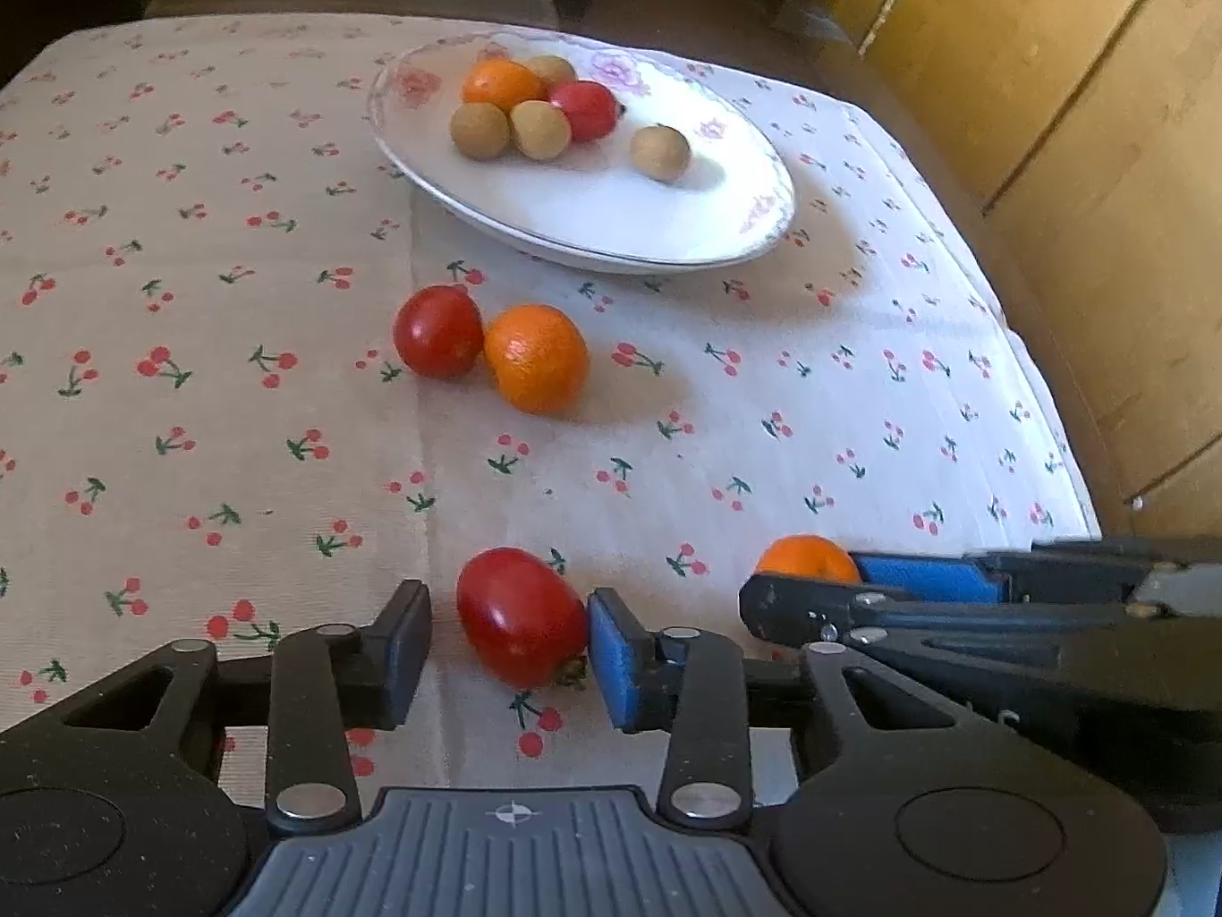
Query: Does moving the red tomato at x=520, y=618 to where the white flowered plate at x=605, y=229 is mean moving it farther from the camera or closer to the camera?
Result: Farther
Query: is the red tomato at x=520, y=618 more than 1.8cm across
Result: Yes
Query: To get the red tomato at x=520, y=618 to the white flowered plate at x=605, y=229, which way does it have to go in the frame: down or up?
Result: Up
